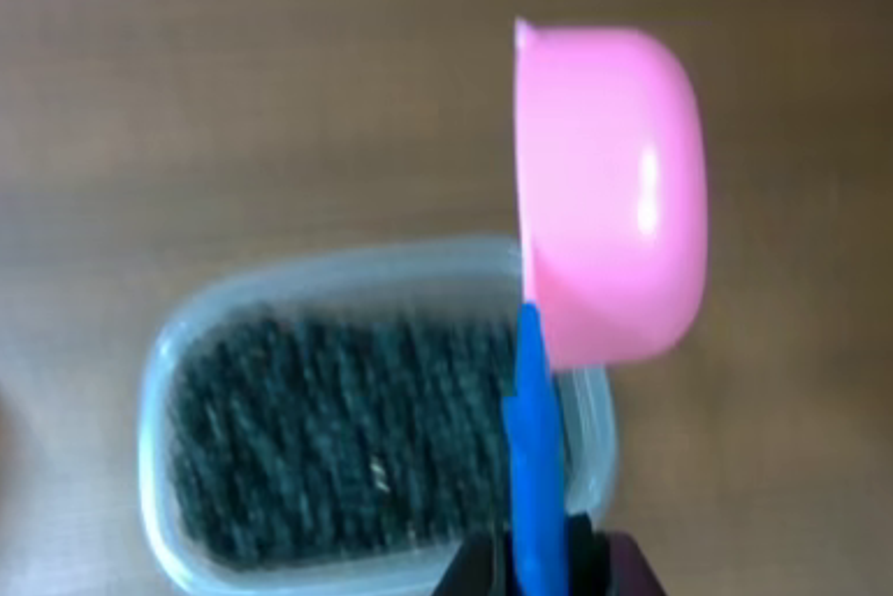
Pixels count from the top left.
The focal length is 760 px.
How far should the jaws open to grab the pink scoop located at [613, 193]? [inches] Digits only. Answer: 1.2
